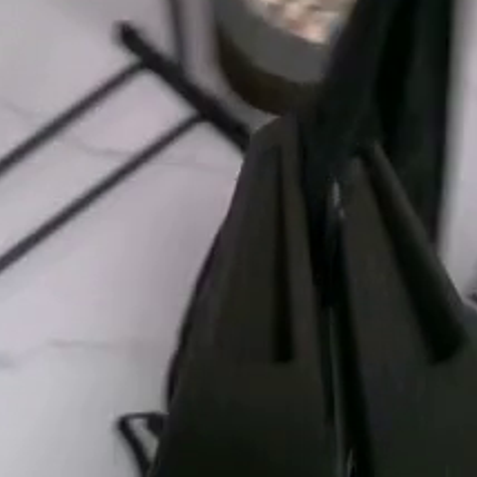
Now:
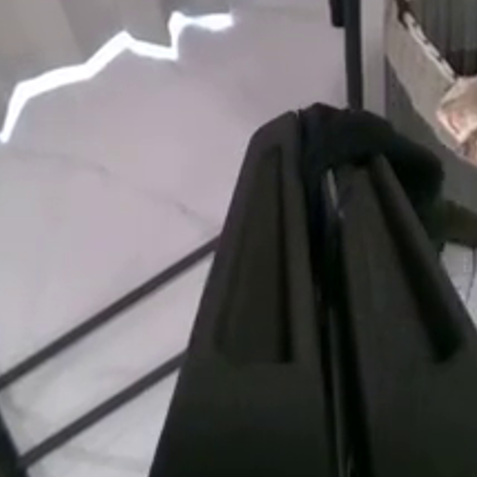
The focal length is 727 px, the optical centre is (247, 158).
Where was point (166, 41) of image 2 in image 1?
out of view
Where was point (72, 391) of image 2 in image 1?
out of view
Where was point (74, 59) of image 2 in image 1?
out of view
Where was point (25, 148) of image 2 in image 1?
out of view
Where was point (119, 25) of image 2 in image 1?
out of view
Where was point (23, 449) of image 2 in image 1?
out of view
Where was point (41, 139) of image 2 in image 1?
out of view
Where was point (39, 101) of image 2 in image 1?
out of view
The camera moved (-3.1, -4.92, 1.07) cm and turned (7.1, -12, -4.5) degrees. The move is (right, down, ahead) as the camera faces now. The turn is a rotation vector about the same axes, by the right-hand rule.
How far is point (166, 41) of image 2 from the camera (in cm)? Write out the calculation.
Same point in image 1: out of view, so can't triangulate
Depth ≈ 170.3 cm
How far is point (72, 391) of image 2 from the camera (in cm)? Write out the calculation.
Same point in image 1: out of view, so can't triangulate
Depth ≈ 116.3 cm
